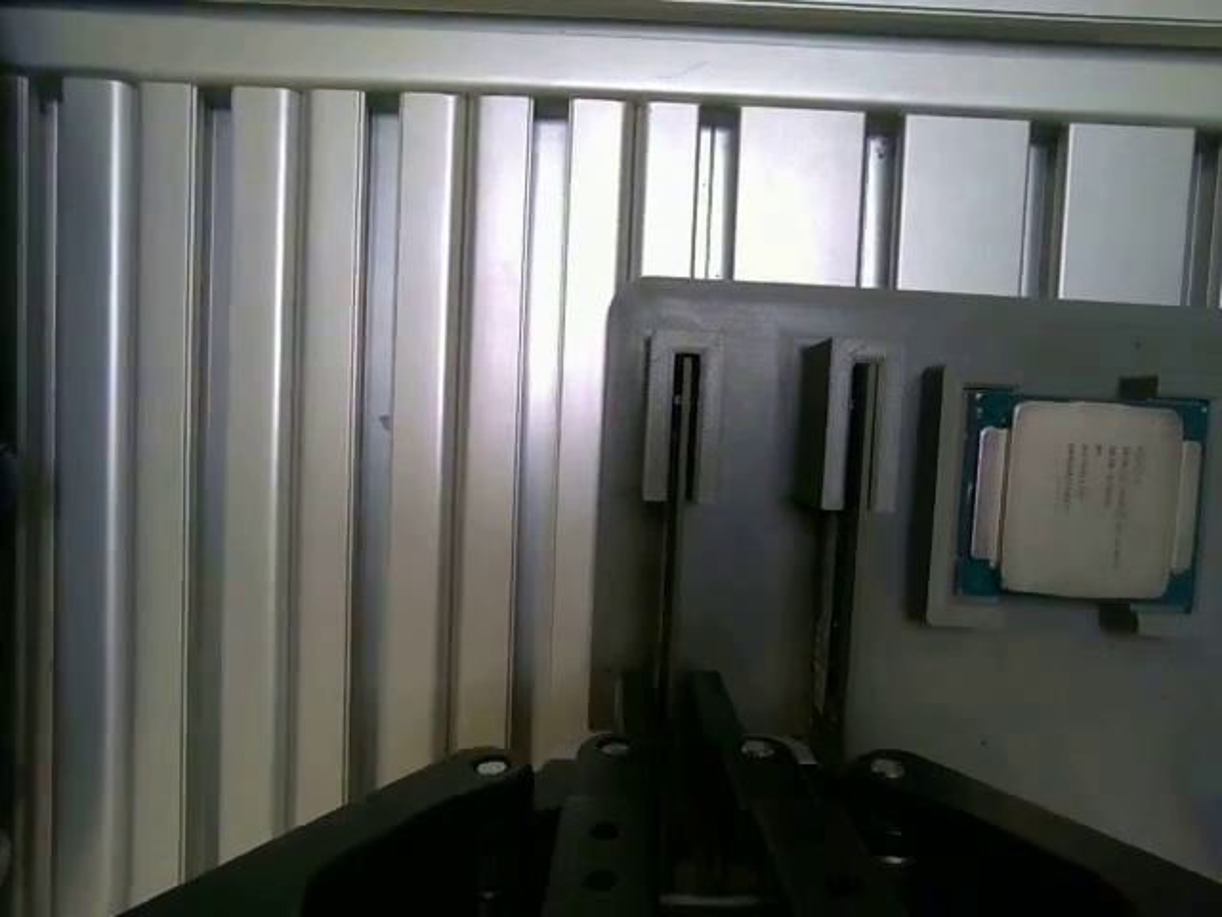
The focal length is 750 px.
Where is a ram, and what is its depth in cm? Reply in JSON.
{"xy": [669, 556], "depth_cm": 17.1}
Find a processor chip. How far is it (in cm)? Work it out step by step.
Location: (1085, 499)
Edge pixels: (963, 490), (1198, 505)
Size in pixels = sqrt((1198 - 963)**2 + (505 - 490)**2) = 235 px
Actual size ~ 5.2 cm
Distance = focal length * actual size / size in pixels = 750 * 5.2 / 235 = 16.6 cm
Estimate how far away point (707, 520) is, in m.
0.175
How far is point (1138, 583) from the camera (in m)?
0.162
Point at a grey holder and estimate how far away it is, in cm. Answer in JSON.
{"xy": [755, 593], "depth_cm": 17.5}
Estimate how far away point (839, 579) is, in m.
0.162
